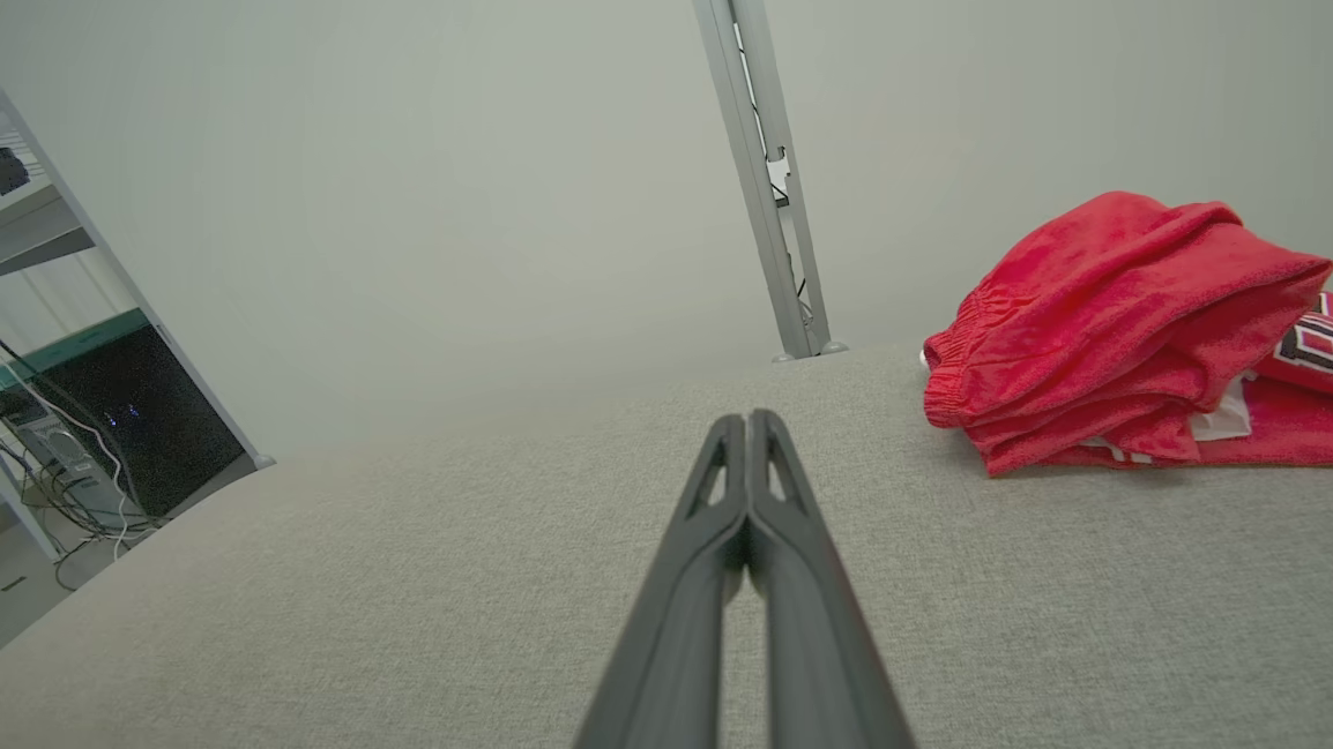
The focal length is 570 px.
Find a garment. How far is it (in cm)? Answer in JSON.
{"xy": [1138, 351], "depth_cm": 23.1}
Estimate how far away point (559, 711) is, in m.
0.225
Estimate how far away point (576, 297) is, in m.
0.786
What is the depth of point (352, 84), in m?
0.680
